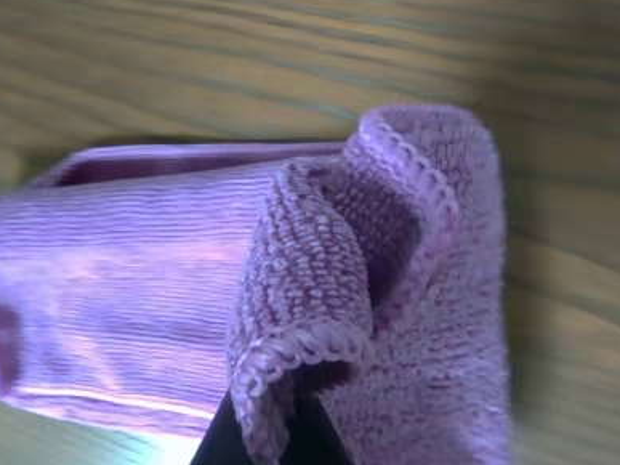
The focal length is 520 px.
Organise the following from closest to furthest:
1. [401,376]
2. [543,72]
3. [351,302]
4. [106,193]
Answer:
[351,302] < [401,376] < [543,72] < [106,193]

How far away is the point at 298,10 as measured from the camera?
17.9cm

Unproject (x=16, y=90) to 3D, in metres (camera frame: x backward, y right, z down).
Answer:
(-0.208, -0.124, -0.060)

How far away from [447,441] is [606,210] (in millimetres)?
84

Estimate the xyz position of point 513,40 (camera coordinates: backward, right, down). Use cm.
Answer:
(-16.5, 6.2, -5.9)

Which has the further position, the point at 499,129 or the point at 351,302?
the point at 499,129

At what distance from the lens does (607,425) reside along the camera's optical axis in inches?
6.64

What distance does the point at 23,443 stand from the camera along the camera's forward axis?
0.22m

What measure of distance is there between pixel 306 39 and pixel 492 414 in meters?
0.13

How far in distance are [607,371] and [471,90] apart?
0.10 metres

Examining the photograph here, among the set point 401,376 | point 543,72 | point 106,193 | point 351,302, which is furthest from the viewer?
point 106,193

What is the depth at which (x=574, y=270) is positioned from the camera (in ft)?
0.55

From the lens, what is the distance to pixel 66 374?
0.663 ft

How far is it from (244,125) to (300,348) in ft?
0.39

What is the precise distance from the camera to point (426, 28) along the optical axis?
171 mm

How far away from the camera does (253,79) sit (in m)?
0.18

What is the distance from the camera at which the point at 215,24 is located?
186mm

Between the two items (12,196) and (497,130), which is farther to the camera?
(12,196)

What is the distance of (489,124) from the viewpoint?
169mm

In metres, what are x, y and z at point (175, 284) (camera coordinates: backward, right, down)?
(-0.182, -0.048, 0.019)

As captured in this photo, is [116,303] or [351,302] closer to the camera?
[351,302]

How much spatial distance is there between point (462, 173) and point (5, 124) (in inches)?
7.32
